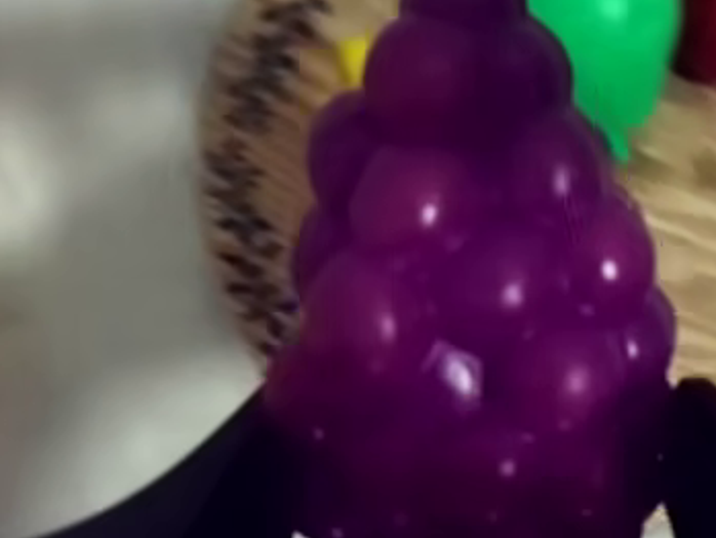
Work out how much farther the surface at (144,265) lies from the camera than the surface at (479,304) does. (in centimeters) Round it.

Around 22 centimetres deeper.

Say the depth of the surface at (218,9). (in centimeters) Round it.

31 centimetres from the camera.

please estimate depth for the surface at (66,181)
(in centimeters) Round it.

About 32 centimetres from the camera.

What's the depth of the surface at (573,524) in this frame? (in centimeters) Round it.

About 11 centimetres from the camera.

